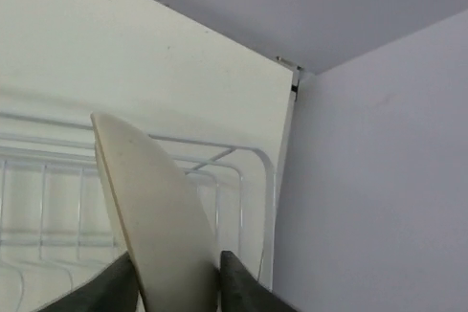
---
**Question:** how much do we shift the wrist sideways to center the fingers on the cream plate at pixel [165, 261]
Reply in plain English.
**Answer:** The side offset from the fingertips to the cream plate at pixel [165, 261] works out to 0.4 cm to the left.

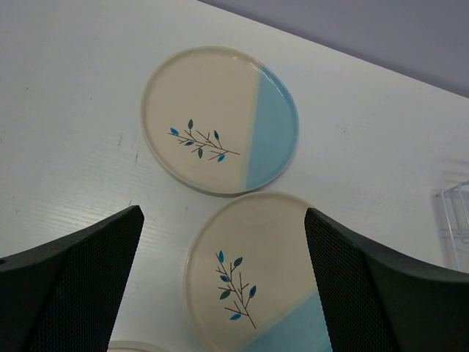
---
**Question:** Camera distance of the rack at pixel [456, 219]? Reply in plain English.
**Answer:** The camera depth at the rack at pixel [456, 219] is 43.1 cm.

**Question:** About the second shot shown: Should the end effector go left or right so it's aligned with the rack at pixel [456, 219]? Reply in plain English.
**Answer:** For alignment with the rack at pixel [456, 219], the direction of travel is right.

